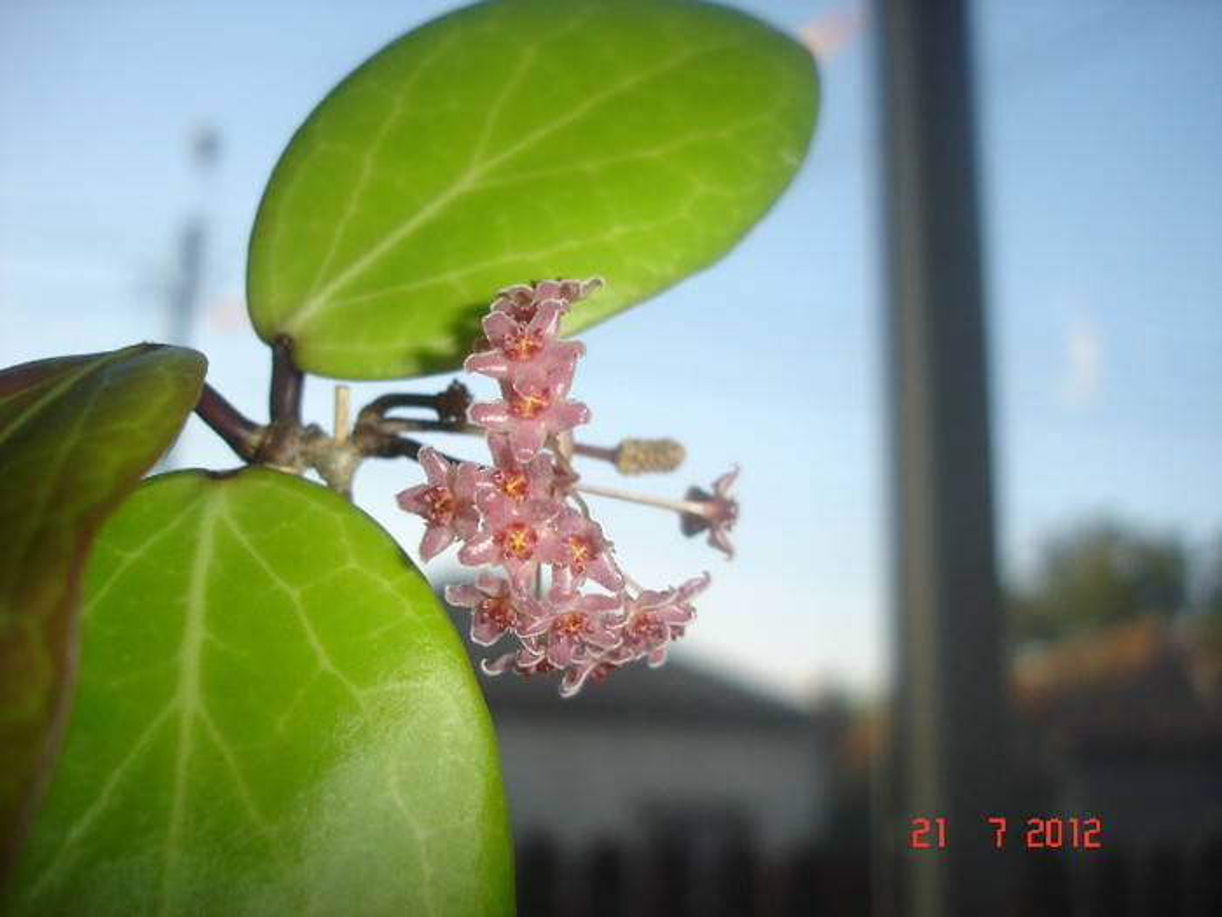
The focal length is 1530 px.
Looking at the picture, what's the actual width of the pink flower cluster located at (x=538, y=512), in cm? No need to be exact. Don't use digits.

three centimetres

